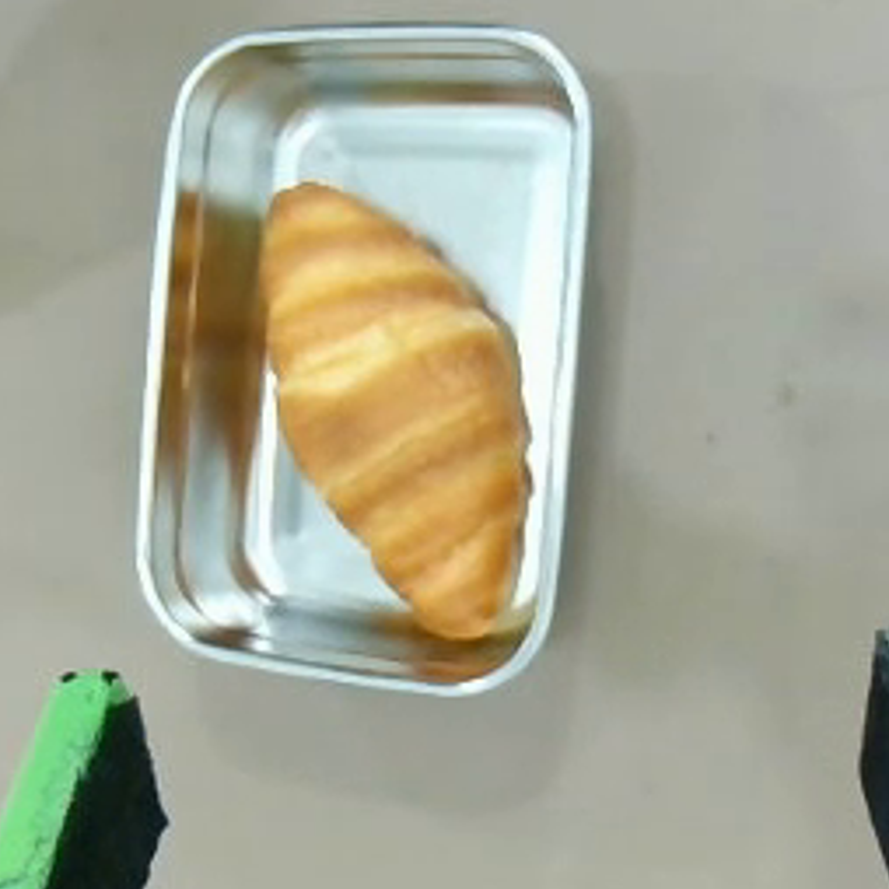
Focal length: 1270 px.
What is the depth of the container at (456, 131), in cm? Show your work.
Real span ~ 19.1 cm
Opposite edges: (338, 679), (387, 30)
Apparent span = sqrt((387 - 338)**2 + (679 - 30)**2) = 651 px
Depth = focal length * real span / apparent span = 1270 * 19.1 / 651 = 37.3 cm
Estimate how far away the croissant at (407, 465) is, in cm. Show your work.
Real span ~ 12.7 cm
Opposite edges: (370, 204), (431, 630)
Apparent span = sqrt((431 - 370)**2 + (630 - 204)**2) = 430 px
Depth = focal length * real span / apparent span = 1270 * 12.7 / 430 = 37.5 cm
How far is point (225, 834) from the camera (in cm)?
41.6
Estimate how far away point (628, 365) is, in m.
0.379
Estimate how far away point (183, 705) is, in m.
0.421
